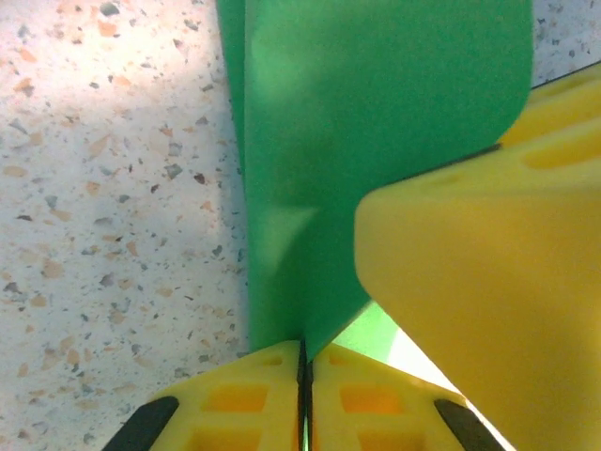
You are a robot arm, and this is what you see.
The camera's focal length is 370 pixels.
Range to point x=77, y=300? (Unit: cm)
7.5 cm
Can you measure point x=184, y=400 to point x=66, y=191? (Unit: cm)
4.6 cm
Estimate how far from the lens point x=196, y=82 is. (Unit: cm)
7.6 cm
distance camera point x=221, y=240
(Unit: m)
0.083 m
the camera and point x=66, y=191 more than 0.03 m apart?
yes
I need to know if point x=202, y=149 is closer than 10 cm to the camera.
yes
